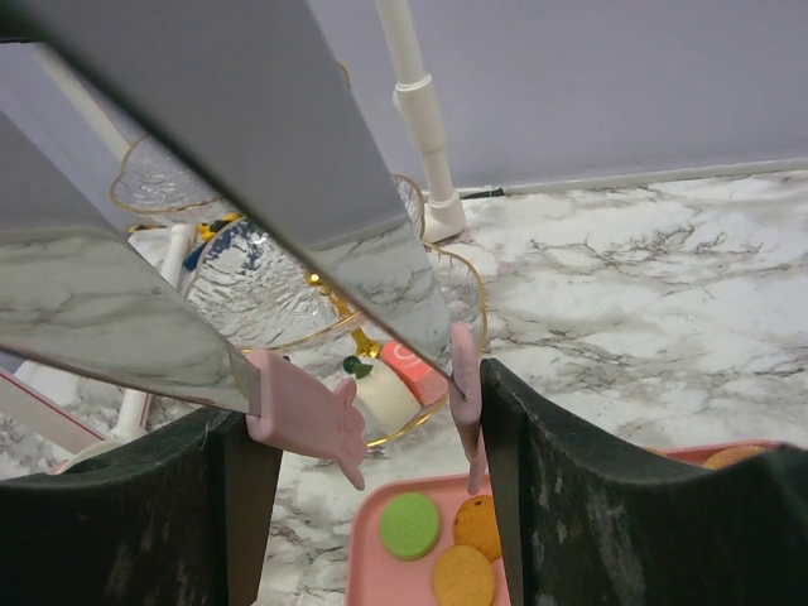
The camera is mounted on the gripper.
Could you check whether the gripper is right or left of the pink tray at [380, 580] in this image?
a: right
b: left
a
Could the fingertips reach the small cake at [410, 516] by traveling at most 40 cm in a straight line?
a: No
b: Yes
b
